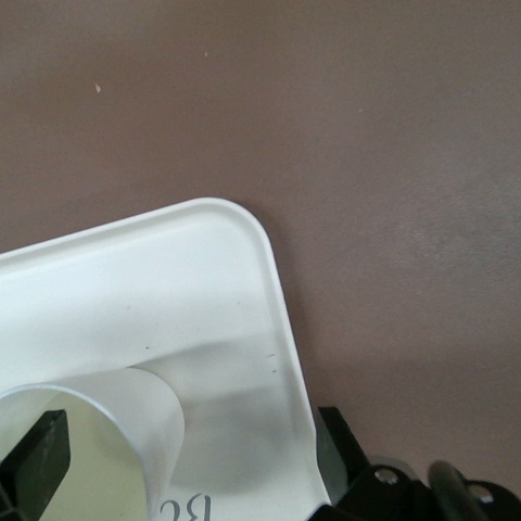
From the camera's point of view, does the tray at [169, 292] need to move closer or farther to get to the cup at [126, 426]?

closer

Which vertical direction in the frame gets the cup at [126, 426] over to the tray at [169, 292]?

up

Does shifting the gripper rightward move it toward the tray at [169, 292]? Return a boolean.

false

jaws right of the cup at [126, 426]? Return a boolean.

true

